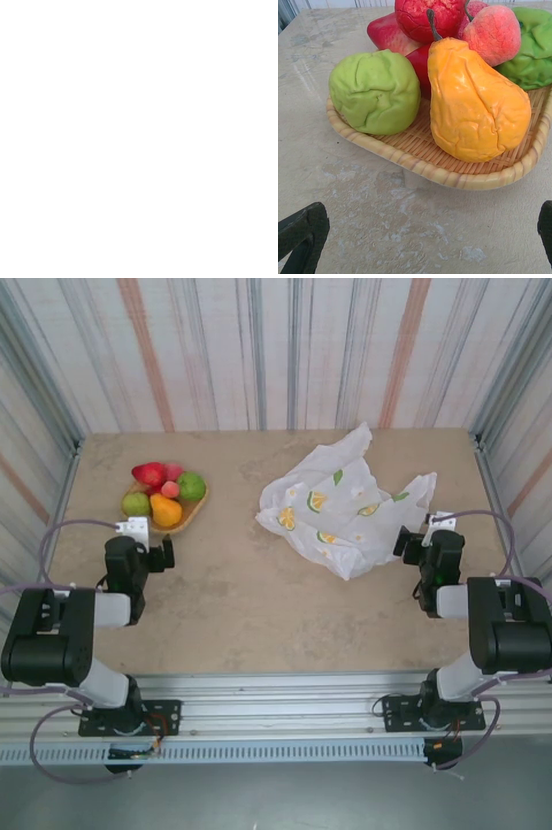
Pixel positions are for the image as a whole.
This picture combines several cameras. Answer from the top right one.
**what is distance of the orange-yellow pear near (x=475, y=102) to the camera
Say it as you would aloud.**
one hundred thirty-two millimetres

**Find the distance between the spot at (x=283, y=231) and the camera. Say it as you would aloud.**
seventy-three millimetres

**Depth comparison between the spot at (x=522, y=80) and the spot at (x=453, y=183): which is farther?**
the spot at (x=522, y=80)

